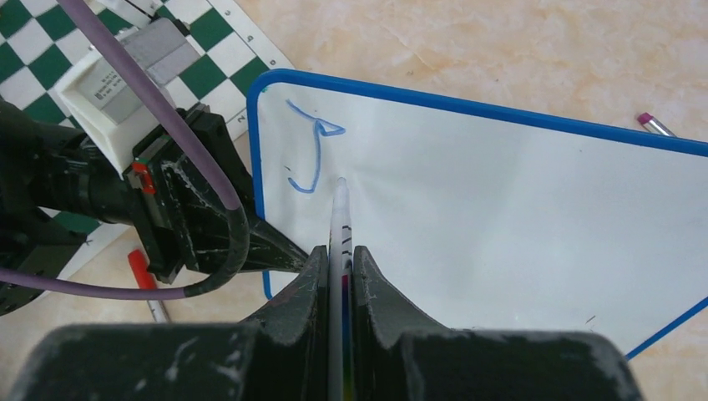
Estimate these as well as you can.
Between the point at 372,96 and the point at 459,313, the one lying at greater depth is the point at 459,313.
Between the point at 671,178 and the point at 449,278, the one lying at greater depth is the point at 449,278.
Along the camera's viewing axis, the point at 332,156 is 19.8cm out.
